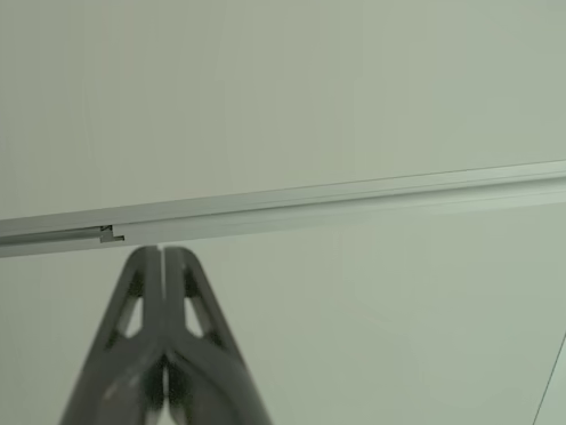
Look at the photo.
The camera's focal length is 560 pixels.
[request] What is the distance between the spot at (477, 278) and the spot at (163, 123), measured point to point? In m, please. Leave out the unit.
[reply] 0.372
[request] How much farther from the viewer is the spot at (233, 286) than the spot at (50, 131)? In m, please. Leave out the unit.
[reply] 0.095
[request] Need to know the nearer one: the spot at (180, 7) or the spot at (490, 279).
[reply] spot at (180, 7)
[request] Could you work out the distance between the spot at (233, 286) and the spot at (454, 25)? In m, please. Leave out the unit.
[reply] 0.309
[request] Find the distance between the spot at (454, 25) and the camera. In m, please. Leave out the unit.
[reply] 0.491
